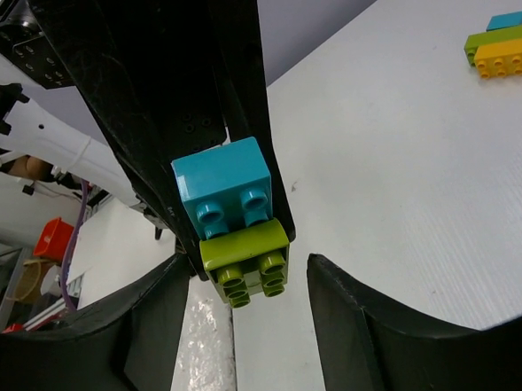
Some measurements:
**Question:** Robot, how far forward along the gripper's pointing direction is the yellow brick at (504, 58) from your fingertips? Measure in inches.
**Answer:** 11.1 in

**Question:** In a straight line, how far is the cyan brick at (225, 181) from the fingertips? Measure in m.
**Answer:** 0.044 m

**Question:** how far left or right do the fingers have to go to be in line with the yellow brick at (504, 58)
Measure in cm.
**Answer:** right: 27.1 cm

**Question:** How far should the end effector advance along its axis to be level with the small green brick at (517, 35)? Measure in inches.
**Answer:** 11.8 in

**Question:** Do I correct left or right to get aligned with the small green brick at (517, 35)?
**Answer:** right

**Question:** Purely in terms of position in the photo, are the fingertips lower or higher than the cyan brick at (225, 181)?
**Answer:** lower

